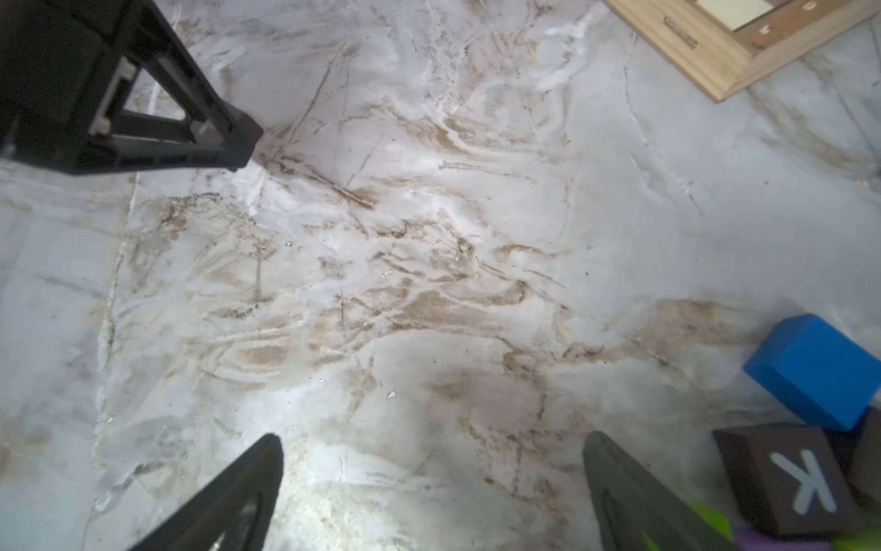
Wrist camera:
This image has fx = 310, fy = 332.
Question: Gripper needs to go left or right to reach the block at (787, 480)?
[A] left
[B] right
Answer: B

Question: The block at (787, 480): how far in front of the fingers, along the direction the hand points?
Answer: 0.7 centimetres

